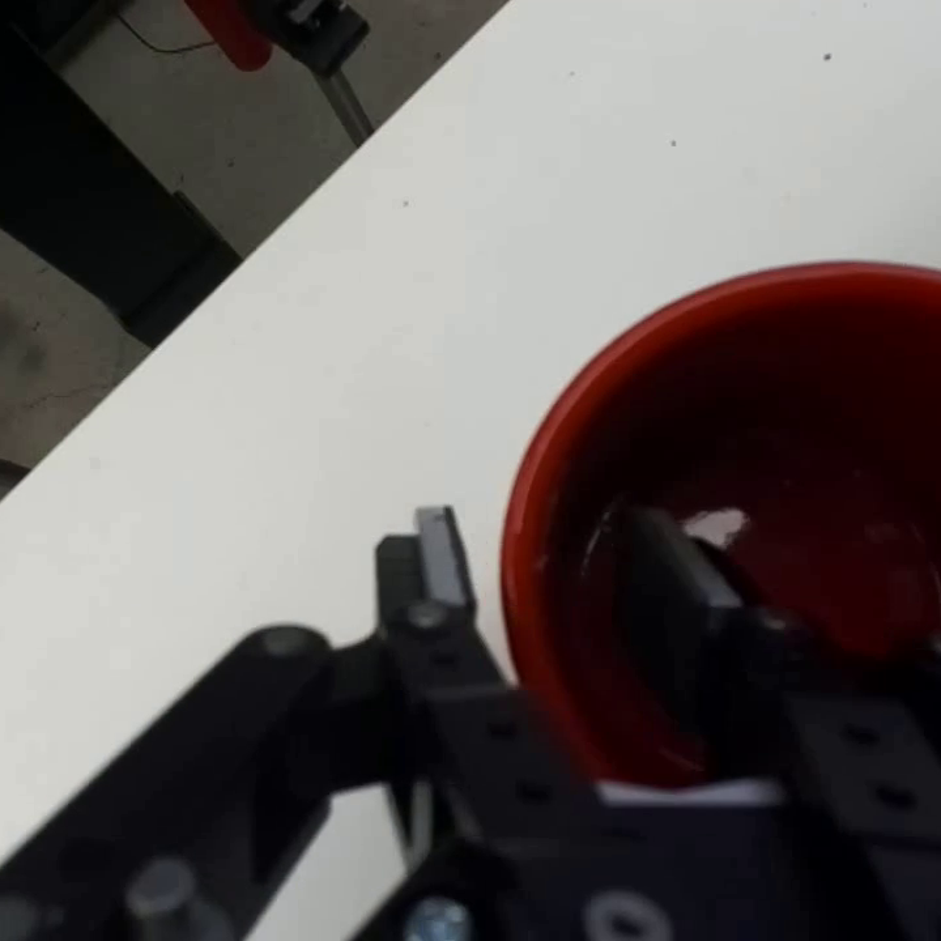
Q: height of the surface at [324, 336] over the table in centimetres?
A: around 0.0 cm
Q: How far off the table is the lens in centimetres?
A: around 22.2 cm
